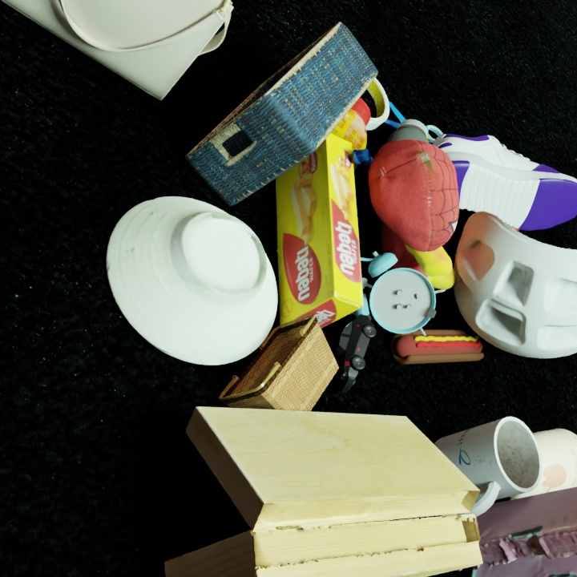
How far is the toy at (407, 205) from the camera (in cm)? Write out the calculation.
Endpoints: (420, 140), (437, 290)
True span ~ 17.3 cm
Span in pixels = sqrt((437 - 420)**2 + (290 - 140)**2) = 151 px
Focal length ~ 740 px
Depth = focal length * true span / span in pixels = 740 * 17.3 / 151 = 84.8 cm
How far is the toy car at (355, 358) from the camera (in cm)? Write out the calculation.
Endpoints: (367, 314), (341, 392)
True span ~ 8.8 cm
Span in pixels = sqrt((367 - 341)**2 + (392 - 314)**2) = 82 px
Depth = focal length * true span / span in pixels = 740 * 8.8 / 82 = 79.4 cm
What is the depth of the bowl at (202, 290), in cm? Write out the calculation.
Endpoints: (107, 278), (275, 279)
True span ~ 15.7 cm
Span in pixels = sqrt((275 - 107)**2 + (279 - 278)**2) = 168 px
Depth = focal length * true span / span in pixels = 740 * 15.7 / 168 = 69.2 cm
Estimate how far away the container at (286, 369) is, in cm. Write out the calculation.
Endpoints: (313, 317), (233, 407)
True span ~ 11.6 cm
Span in pixels = sqrt((313 - 233)**2 + (407 - 317)**2) = 120 px
Depth = focal length * true span / span in pixels = 740 * 11.6 / 120 = 71.5 cm
